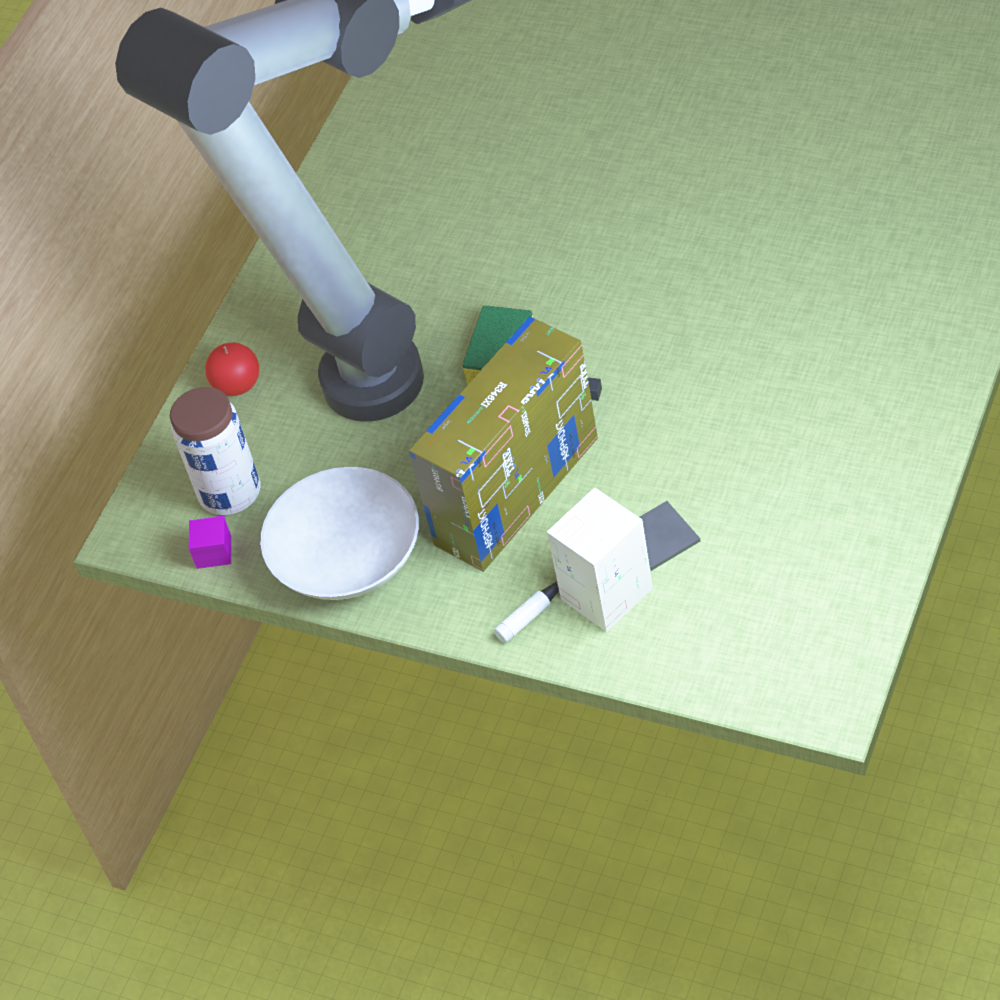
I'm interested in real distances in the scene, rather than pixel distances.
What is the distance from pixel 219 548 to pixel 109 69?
0.630 meters

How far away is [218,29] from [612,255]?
27.42 inches

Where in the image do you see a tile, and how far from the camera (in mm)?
[666, 534], 2675 mm

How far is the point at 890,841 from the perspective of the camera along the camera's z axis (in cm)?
336.4

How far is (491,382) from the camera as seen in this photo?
2624mm

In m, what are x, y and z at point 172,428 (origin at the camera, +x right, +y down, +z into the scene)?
(-0.350, -0.076, 2.699)

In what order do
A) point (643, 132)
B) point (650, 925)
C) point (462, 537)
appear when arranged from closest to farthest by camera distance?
1. point (462, 537)
2. point (643, 132)
3. point (650, 925)

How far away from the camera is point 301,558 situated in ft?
8.929

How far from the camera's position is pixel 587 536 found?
2543mm

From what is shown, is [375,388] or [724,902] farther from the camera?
[724,902]

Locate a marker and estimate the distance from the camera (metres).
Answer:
(526,613), 2.625 metres

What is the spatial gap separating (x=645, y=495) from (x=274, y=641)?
3.666 feet

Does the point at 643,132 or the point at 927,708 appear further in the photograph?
the point at 927,708

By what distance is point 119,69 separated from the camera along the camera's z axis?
2.359m

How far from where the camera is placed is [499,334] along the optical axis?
2.835m

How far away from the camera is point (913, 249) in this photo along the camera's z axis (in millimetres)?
2875

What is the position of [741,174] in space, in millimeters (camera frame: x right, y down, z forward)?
(285, -384, 2983)

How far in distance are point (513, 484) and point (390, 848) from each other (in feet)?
3.154

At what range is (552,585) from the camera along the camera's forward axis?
104.11 inches
